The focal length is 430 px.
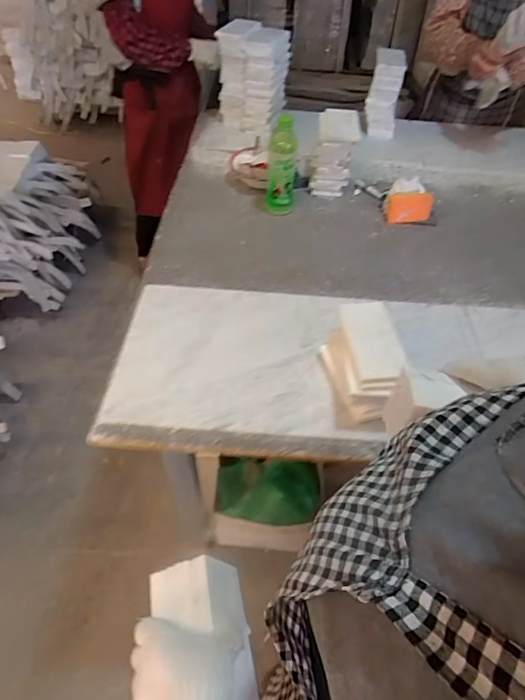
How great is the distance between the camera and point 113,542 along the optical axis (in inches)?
51.56

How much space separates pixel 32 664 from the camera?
109.8 cm

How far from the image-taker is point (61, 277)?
1.88m

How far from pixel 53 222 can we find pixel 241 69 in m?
1.16

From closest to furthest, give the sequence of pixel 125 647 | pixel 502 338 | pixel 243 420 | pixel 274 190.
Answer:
pixel 243 420
pixel 502 338
pixel 274 190
pixel 125 647

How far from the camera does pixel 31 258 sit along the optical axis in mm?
1687

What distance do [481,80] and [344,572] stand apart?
4.460ft

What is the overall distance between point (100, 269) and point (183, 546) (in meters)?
1.37

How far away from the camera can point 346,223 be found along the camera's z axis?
102.8 centimetres

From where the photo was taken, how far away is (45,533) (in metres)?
1.29

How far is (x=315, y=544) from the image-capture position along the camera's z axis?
11.50 inches

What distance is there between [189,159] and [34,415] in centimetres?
109.8

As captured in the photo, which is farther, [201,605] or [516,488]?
[201,605]

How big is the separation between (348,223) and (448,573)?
0.93 meters

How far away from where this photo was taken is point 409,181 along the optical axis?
106.6cm

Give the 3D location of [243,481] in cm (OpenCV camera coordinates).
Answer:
(-4.9, 33.0, 108.9)

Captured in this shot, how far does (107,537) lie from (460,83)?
1.81 metres

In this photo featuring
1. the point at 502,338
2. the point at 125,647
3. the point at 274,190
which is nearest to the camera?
the point at 502,338

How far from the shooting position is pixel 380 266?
93.1cm

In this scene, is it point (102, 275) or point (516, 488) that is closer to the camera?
point (516, 488)

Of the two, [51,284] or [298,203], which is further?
[51,284]

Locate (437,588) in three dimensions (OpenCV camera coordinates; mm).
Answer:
(81, 110, 199)

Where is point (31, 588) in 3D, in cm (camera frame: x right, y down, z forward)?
(-64.4, 66.6, 120.5)
